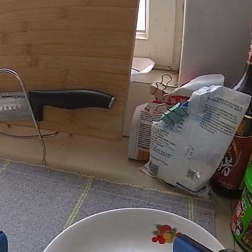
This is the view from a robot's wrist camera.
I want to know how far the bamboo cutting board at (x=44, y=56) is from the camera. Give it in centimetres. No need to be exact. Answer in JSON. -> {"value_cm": 37}
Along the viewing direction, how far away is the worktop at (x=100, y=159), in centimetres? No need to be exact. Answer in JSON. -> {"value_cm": 40}
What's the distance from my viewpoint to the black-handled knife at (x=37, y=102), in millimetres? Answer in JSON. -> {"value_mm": 361}
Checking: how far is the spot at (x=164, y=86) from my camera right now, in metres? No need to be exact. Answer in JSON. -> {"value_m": 0.40}
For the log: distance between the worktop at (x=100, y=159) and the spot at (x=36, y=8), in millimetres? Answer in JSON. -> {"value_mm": 269}
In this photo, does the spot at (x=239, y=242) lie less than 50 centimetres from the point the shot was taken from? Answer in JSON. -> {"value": true}
